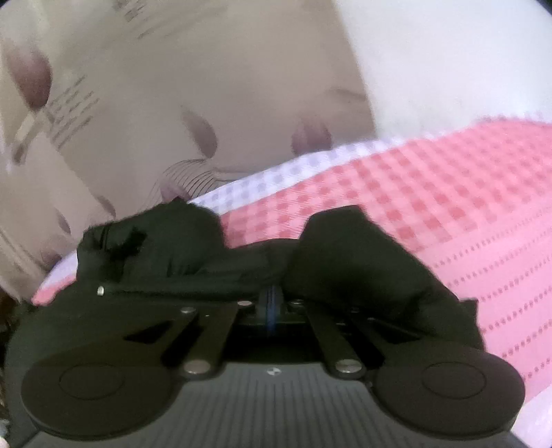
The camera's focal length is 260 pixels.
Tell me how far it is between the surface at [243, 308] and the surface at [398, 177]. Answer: 20.5 centimetres
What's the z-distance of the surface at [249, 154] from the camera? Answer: 32.8 centimetres
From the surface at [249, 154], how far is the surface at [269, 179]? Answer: 4.7 centimetres
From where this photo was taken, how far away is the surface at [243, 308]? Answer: 9.6 centimetres
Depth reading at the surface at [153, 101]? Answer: 28.9 centimetres
